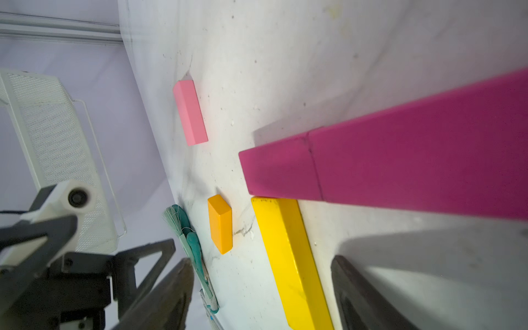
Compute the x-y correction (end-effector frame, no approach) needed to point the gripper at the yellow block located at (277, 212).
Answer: 0.4 inches right, 0.5 inches up
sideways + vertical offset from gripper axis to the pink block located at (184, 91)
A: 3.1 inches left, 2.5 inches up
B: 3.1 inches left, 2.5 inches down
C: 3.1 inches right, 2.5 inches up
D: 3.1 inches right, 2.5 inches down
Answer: A: 3.1 inches left, 2.5 inches up
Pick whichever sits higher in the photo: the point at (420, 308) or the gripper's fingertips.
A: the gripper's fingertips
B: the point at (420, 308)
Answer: A: the gripper's fingertips
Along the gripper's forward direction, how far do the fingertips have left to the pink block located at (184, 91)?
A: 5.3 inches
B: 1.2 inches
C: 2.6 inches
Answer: A: 5.3 inches
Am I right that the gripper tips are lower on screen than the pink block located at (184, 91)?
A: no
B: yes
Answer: B: yes
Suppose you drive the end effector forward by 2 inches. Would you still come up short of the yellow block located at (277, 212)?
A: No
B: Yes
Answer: A: No
